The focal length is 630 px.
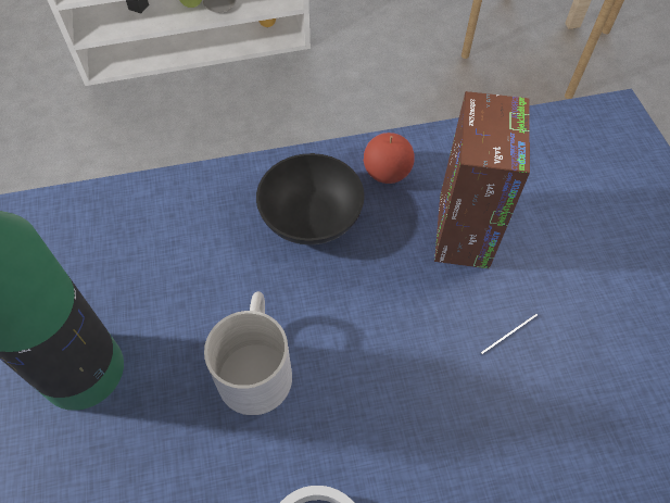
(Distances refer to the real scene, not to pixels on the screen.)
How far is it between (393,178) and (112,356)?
0.384 metres

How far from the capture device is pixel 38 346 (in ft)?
1.726

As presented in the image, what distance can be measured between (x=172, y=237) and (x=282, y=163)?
16.2 cm

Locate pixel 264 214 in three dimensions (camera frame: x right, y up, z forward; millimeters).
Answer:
(-84, 44, 749)

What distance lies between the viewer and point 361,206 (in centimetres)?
73.8

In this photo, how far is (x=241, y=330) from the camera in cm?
65.3

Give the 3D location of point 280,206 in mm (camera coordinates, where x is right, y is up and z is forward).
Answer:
(-67, 55, 782)

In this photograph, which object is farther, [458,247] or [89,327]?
[458,247]

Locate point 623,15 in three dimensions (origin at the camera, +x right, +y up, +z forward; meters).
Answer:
(1.067, 0.870, 2.346)

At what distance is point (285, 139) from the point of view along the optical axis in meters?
2.024

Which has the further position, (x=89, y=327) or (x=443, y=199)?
(x=443, y=199)

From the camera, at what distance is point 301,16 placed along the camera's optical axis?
219.0 cm

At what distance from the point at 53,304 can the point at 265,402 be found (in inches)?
8.83

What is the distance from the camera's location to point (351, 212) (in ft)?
2.513

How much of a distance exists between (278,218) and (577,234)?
1.190 ft

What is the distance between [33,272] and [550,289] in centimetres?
54.0

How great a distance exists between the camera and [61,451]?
2.071 feet

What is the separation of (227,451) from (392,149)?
392mm

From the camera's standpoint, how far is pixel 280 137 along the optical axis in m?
2.029

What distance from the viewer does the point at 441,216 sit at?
0.735 m
